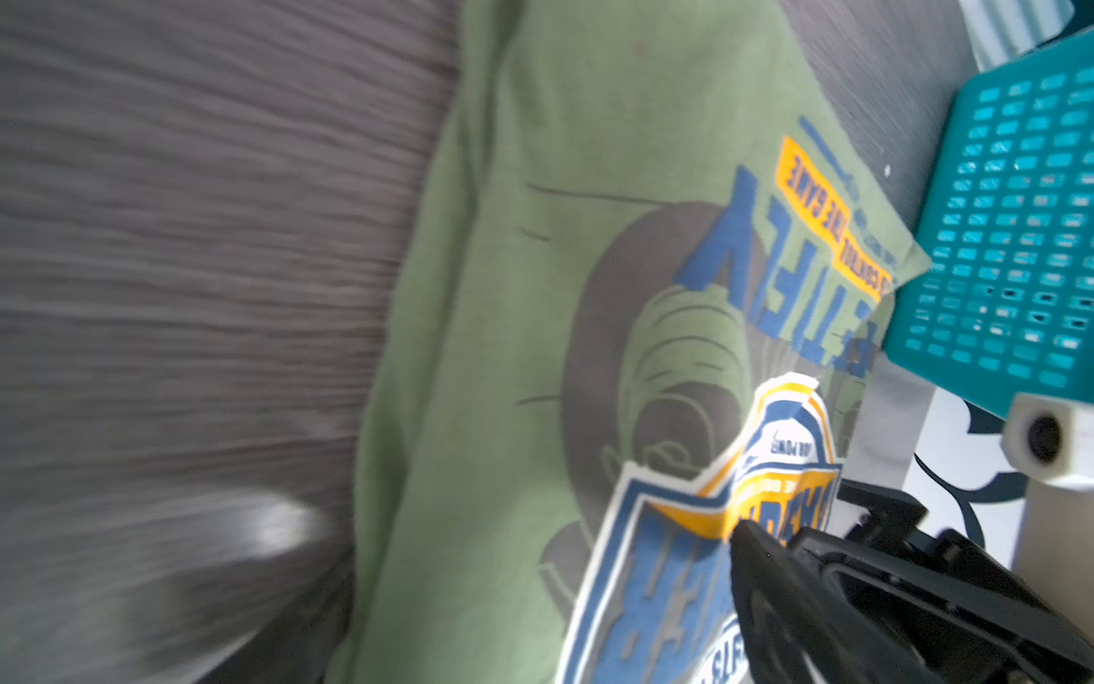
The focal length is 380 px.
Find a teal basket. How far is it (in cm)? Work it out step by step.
Position in the image: (993, 321)
Opposite edges: (989, 72), (989, 410)
Size in the image = 410 - 72 = 338 px
Physical size ≈ 20.5 cm
Depth = focal length * physical size / size in the image = 380 * 20.5 / 338 = 23.0 cm
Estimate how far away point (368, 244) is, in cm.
7.8
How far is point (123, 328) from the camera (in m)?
0.06
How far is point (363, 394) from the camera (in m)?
0.08
